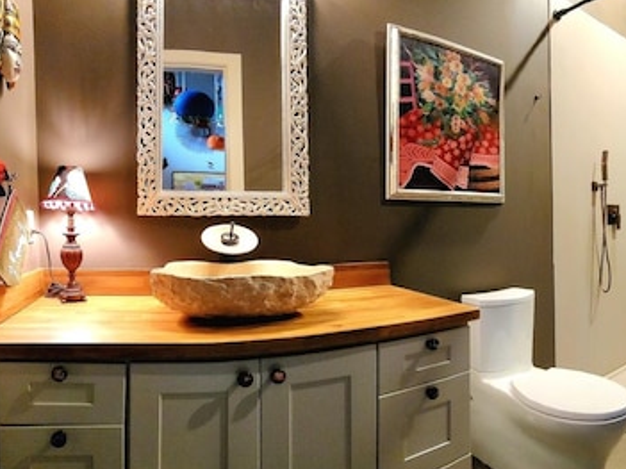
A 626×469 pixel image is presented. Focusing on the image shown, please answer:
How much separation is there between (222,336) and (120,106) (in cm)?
97

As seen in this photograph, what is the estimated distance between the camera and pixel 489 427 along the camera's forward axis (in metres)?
1.71

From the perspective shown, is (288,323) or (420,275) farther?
(420,275)

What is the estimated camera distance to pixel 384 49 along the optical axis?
1.83 m

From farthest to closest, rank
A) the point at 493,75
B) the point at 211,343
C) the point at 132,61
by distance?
1. the point at 493,75
2. the point at 132,61
3. the point at 211,343

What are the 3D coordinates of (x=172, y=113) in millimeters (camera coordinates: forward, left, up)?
(1664, 446, 402)

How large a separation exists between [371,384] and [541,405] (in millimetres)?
765

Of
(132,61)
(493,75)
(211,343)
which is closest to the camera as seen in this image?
(211,343)

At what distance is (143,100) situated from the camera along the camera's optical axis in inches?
65.2

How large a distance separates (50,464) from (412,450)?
86 centimetres

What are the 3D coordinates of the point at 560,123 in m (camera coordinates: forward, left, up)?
(2.21, -1.36, 0.61)

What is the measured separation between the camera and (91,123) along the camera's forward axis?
5.46 feet

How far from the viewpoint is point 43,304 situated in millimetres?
1488

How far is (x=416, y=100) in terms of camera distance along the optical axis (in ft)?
6.00

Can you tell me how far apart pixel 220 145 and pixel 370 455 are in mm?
1150

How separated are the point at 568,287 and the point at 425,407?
150 cm

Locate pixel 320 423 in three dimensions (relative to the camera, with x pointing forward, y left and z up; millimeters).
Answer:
(1084, -28, -477)

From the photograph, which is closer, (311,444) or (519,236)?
(311,444)

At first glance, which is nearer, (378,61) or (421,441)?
(421,441)

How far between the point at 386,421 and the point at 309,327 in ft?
1.09

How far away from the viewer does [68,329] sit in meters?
1.19

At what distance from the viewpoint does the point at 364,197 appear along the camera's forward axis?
179 cm

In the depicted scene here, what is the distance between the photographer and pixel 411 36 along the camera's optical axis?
72.4 inches
